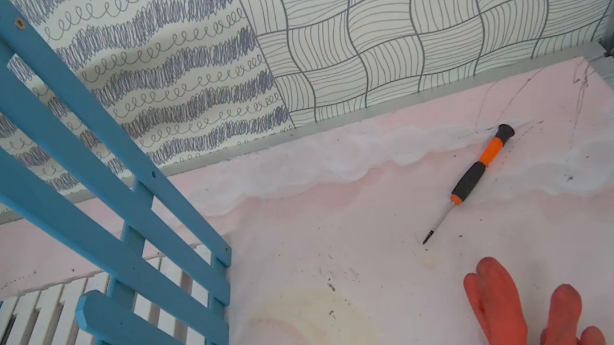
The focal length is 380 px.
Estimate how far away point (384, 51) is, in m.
0.438
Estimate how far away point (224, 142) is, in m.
0.525
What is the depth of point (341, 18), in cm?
40.8
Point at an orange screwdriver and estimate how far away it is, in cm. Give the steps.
Pixel: (505, 131)
Edges: (423, 243), (509, 125)
Size in pixels = sqrt((509 - 423)^2 + (243 - 125)^2) = 146 px
Physical size ≈ 14.1 cm
Depth = focal length * physical size / size in pixels = 380 * 14.1 / 146 = 36.7 cm
